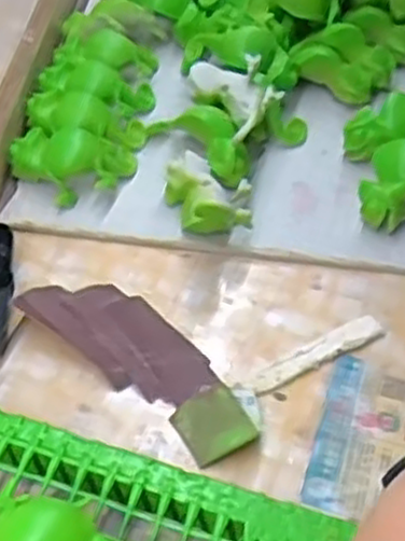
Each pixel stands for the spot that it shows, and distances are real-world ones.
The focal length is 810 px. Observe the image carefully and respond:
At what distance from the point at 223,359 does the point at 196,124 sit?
205 millimetres

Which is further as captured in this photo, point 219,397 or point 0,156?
point 0,156

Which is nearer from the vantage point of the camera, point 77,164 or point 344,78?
point 77,164

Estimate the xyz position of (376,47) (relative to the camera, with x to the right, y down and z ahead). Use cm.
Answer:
(16.4, -21.0, 77.9)

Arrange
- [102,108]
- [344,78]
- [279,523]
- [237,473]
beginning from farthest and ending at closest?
[344,78], [102,108], [237,473], [279,523]

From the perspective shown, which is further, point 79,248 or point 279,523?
point 79,248

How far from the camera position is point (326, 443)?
52.1 cm

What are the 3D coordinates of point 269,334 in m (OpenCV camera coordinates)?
(0.048, 0.046, 0.578)

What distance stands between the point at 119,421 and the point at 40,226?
18.4cm

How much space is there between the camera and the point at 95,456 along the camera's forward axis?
1.454ft

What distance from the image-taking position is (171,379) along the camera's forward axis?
539mm

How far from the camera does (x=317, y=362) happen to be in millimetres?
561

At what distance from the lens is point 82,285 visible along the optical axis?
60.1cm

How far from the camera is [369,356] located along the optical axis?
0.569 metres

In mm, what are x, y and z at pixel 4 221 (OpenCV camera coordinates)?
(-153, -38, 629)

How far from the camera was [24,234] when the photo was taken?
2.039 feet

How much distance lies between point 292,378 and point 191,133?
237mm

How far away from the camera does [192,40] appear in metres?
0.728

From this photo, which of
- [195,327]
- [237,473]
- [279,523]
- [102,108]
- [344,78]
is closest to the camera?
[279,523]

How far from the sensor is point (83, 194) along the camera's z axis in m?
0.636

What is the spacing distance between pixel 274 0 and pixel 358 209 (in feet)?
0.702

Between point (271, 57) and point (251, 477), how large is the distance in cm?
37.7

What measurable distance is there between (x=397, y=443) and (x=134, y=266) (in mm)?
227
